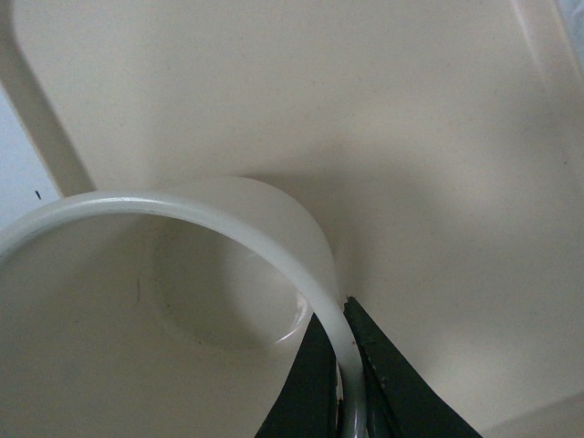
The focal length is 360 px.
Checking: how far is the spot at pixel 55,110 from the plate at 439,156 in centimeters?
Best guess: 17.4 centimetres.

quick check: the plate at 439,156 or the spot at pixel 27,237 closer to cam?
The spot at pixel 27,237 is in front.

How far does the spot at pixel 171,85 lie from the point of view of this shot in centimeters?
Estimated at 16.1 centimetres.

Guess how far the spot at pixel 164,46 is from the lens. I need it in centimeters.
Somewhere near 15.9 centimetres.

